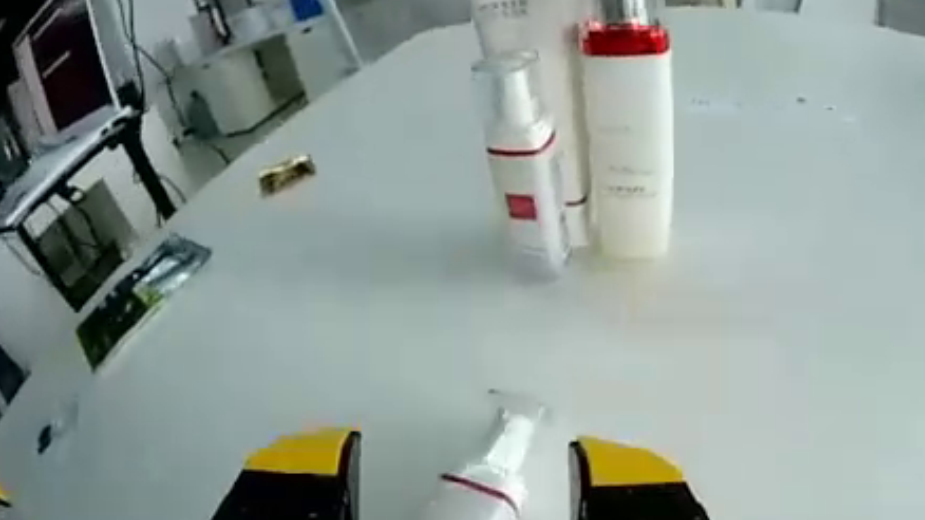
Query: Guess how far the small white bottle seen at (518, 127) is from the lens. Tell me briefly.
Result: Depth: 18.7 centimetres.
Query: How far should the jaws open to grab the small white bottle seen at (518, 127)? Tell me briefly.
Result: About 3.0 centimetres.
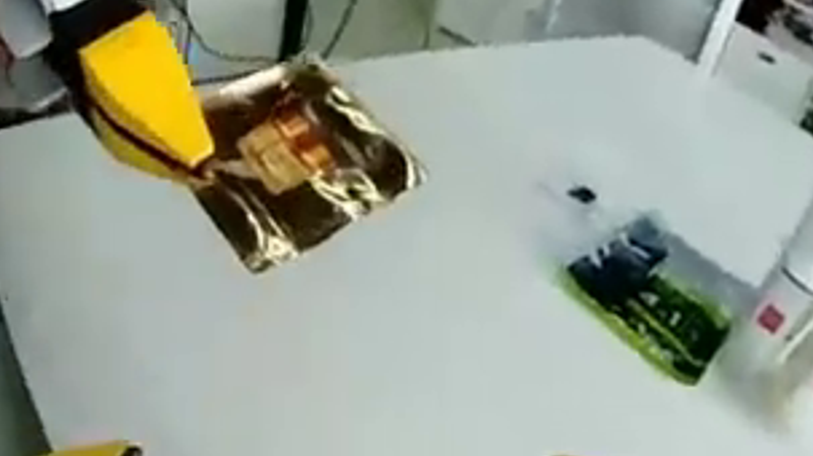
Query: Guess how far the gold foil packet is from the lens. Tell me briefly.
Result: Depth: 16.5 centimetres.
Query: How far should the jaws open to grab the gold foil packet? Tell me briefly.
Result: About 5.8 centimetres.
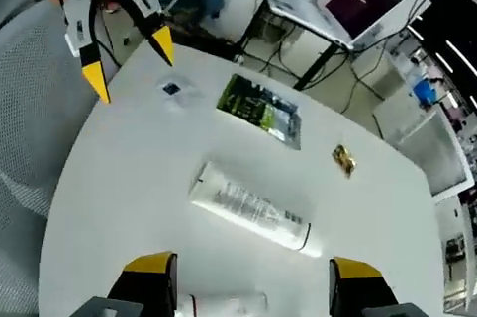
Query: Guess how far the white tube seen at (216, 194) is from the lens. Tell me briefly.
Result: Depth: 23.7 centimetres.
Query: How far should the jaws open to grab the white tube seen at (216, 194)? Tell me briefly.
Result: About 4.2 centimetres.
